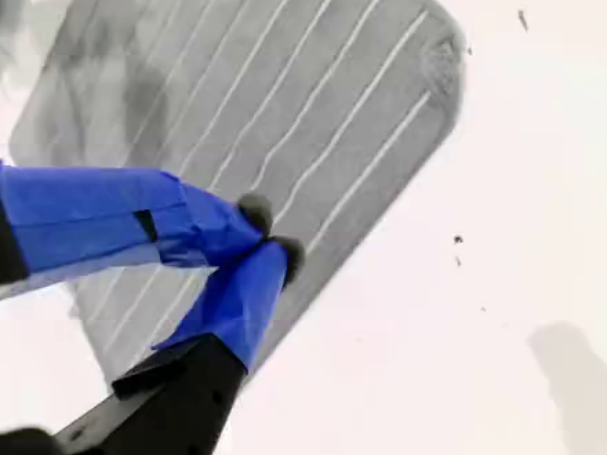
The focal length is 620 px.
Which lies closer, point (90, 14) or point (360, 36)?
point (360, 36)

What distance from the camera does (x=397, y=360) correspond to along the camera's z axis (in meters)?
0.253

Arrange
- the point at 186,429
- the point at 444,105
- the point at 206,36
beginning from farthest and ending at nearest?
1. the point at 206,36
2. the point at 444,105
3. the point at 186,429

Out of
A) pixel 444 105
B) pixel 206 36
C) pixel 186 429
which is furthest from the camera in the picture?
pixel 206 36

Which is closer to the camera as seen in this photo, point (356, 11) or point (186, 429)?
point (186, 429)

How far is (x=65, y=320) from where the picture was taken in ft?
1.468

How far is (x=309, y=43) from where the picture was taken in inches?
11.37

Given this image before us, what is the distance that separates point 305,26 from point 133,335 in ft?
0.702

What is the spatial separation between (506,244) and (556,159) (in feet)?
0.114

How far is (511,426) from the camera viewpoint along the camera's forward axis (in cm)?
22.0

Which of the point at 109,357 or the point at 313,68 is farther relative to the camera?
the point at 109,357

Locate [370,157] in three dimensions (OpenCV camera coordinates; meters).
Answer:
(0.029, -0.030, 0.264)

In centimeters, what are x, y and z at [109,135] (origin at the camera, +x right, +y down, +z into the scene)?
(-12.9, -6.1, 41.8)

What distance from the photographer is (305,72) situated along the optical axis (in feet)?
0.954

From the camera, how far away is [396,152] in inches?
10.05

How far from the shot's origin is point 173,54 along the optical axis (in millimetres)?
367

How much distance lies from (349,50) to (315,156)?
1.99 inches

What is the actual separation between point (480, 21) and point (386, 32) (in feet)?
0.143

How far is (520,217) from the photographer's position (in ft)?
0.716

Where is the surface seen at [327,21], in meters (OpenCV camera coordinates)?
(0.011, -0.095, 0.281)

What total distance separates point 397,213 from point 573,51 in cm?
9.0

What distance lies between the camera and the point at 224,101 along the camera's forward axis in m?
0.333

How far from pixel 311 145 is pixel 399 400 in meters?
0.118
